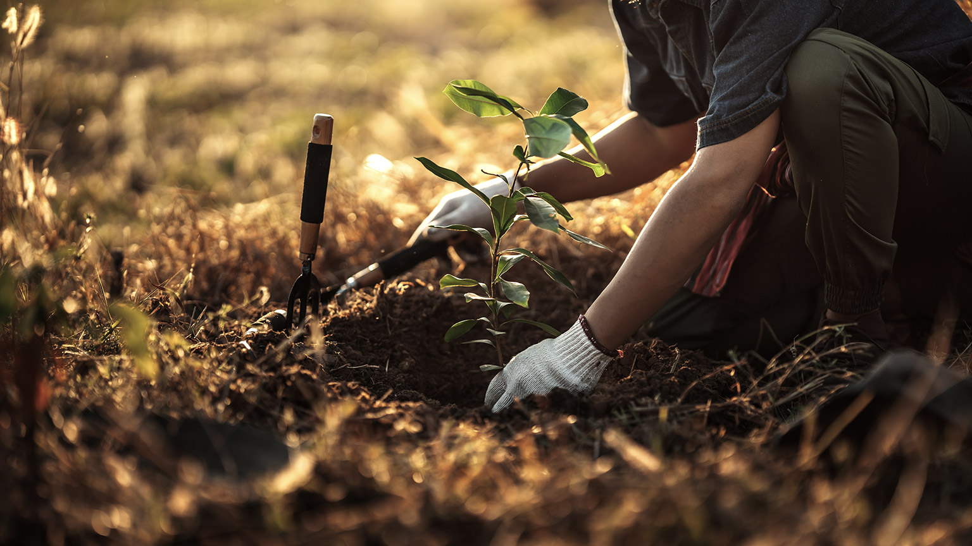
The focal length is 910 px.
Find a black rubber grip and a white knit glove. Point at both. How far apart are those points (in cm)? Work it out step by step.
Black rubber grip: at (315, 182), depth ≈ 114.4 cm
White knit glove: at (549, 369), depth ≈ 104.7 cm
Difference in the image plane ≈ 36.6 cm
Depth difference = 114.4 − 104.7 = 9.7 cm
Straight-line distance = √(difference in the image plane² + depth difference²) = √(36.6² + 9.7²) = 37.9 cm
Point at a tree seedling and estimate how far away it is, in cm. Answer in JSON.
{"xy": [507, 205], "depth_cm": 100.9}
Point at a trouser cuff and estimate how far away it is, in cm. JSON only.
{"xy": [852, 299], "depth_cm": 112.6}
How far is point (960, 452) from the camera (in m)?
0.82
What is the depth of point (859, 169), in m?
1.07
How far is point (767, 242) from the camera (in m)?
1.34
